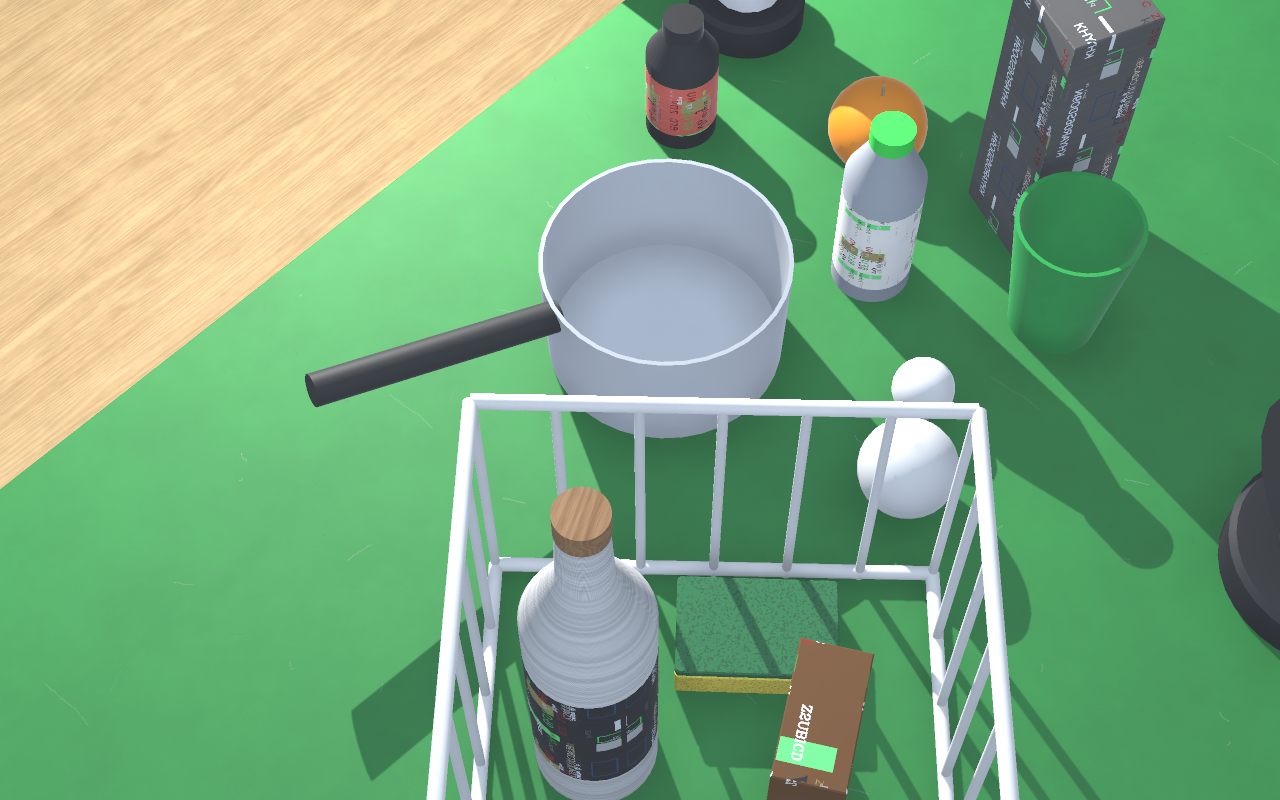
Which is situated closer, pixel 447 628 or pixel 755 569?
pixel 447 628

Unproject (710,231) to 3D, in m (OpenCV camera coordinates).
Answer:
(0.050, -0.120, 1.333)

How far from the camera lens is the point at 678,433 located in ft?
4.17

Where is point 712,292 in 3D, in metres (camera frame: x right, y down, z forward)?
(0.052, -0.077, 1.334)

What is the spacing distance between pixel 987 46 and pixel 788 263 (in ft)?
1.10

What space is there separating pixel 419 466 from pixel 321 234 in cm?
119.3

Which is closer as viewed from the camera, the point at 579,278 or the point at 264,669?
the point at 264,669

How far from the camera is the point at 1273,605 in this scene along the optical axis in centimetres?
116.8

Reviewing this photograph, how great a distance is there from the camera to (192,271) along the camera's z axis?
236.9 centimetres

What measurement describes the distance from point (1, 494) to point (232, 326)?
195 millimetres

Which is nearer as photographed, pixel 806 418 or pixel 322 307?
pixel 806 418

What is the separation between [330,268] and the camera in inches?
53.24

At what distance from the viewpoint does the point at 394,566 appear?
122.4cm

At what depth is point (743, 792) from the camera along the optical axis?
3.744 feet

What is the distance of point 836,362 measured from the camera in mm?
1307

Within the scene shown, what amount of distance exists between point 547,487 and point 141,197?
53.35 inches

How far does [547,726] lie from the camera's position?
3.466 feet

